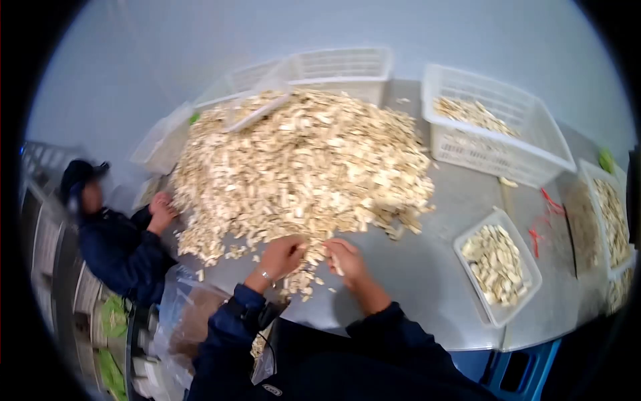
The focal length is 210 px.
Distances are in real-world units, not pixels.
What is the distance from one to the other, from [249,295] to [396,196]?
0.408 m

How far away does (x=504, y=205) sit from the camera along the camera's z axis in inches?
18.87

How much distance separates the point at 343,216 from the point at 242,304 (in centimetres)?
32.6

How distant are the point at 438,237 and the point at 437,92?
59.4 cm

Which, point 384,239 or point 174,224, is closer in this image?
point 384,239

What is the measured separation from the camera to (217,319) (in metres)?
0.314

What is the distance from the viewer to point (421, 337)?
295 mm

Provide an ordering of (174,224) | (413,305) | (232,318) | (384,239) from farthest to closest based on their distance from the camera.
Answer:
(174,224) > (384,239) > (413,305) > (232,318)

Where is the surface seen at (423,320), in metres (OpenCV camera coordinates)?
(0.207, 0.277, 0.368)

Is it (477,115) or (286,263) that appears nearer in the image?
(286,263)

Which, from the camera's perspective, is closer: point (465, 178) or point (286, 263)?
point (286, 263)

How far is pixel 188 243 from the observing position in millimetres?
601

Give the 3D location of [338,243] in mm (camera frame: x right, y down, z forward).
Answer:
(14, 99, 441)

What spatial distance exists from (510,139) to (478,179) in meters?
0.203

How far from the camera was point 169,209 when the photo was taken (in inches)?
26.91

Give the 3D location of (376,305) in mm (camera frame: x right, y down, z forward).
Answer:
(87, 206, 349)

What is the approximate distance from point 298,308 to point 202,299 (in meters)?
0.518

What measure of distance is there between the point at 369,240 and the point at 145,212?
110.4 centimetres

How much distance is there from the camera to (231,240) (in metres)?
0.575

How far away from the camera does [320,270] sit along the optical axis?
1.566 feet

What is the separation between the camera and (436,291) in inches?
15.16

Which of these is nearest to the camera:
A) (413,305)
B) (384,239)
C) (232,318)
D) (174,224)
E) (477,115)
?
(232,318)

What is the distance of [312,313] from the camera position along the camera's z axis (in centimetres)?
41.8
